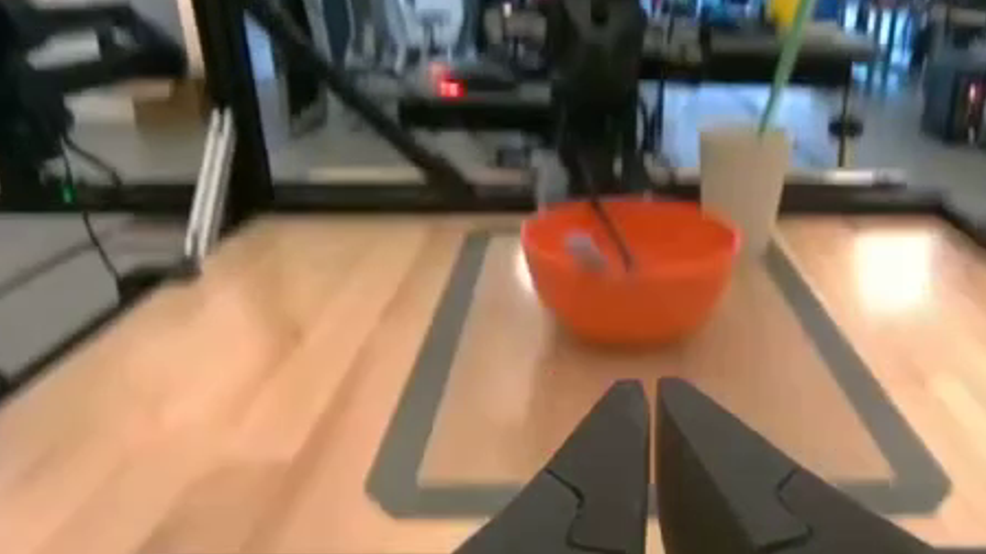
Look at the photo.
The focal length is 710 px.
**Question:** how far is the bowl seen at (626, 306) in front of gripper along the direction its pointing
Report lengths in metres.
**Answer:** 0.31m

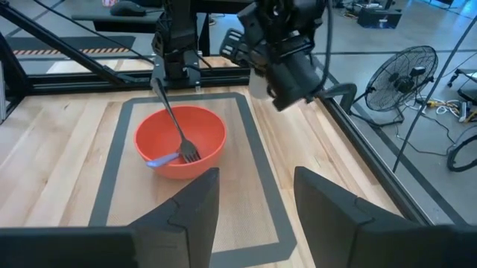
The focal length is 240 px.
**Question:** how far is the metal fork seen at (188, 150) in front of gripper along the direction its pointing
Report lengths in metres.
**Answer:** 0.29m

